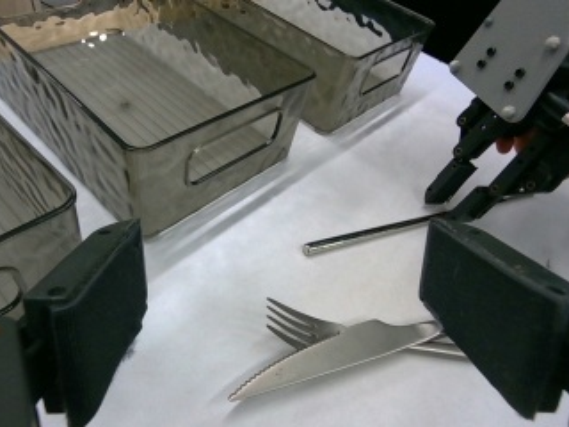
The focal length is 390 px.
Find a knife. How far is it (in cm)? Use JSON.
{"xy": [372, 338], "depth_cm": 21.6}
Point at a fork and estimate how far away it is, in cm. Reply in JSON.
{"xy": [304, 330], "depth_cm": 21.7}
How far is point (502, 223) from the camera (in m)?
0.315
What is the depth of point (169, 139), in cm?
19.8
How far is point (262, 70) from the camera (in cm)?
30.5
